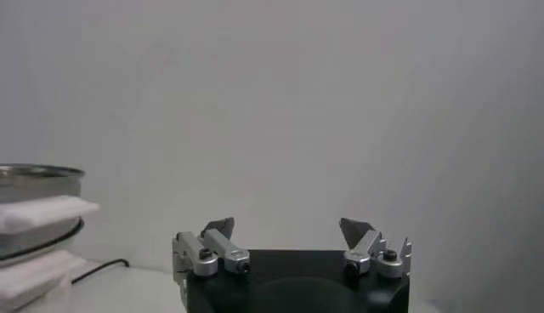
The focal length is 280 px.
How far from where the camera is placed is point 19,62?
2.054ft

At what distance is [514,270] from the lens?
0.522 meters

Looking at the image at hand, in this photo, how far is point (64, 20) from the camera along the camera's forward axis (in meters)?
0.610

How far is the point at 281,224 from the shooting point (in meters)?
0.559

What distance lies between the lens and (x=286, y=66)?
54.3 centimetres

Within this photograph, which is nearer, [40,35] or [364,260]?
[364,260]

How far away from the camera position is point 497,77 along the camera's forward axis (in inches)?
19.80

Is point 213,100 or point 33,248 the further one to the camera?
point 213,100

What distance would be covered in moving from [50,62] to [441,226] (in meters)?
0.889

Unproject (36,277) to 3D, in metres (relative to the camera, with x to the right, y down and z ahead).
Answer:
(-0.223, 0.112, 0.258)

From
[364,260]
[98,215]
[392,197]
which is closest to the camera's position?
[364,260]

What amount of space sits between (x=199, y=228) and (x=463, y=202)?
521 millimetres

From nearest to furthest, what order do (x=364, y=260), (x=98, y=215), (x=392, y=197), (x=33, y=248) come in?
(x=364, y=260) < (x=33, y=248) < (x=392, y=197) < (x=98, y=215)

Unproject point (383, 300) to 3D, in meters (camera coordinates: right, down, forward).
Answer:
(0.049, 0.064, 0.124)

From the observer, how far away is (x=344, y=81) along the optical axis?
532 mm

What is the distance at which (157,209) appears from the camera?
1.928 ft

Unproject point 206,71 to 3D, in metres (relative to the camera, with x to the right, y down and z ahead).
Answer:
(-0.138, -0.174, 0.563)

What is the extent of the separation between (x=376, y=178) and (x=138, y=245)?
0.513m

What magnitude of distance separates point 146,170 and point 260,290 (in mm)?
533

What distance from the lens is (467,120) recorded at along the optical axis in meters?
0.513

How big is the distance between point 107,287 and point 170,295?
12.4cm

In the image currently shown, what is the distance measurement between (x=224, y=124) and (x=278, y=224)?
22.9 centimetres

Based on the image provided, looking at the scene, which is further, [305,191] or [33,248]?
[305,191]
